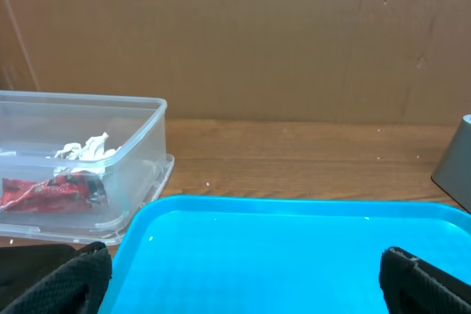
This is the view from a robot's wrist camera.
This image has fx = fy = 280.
left or right from the gripper to the red wrapper: left
the red wrapper approach depth from fingertips: 17.9 centimeters
